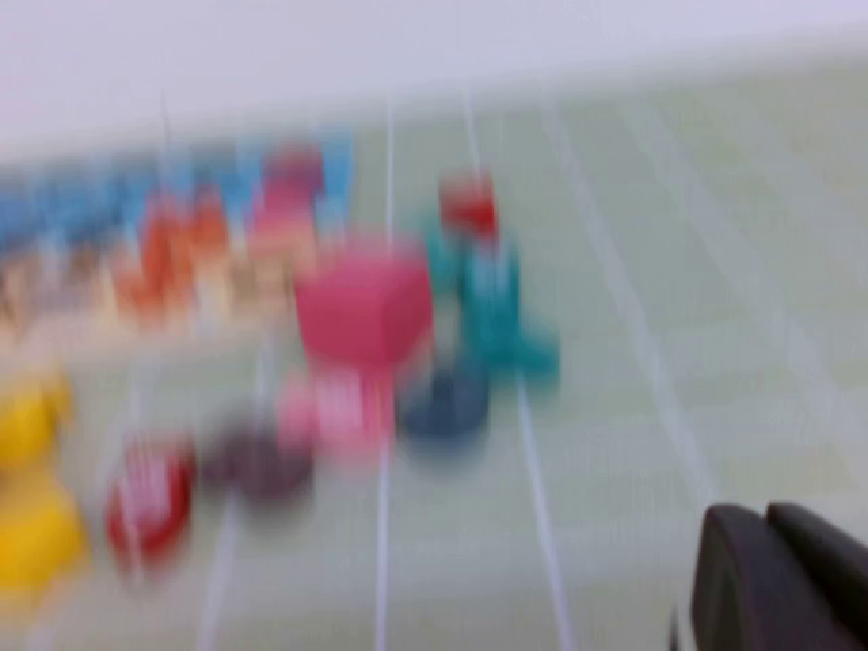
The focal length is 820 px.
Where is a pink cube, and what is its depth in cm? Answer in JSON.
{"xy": [366, 312], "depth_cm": 29.6}
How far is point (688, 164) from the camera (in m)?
0.439
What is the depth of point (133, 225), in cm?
43.1
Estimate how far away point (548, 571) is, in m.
0.239
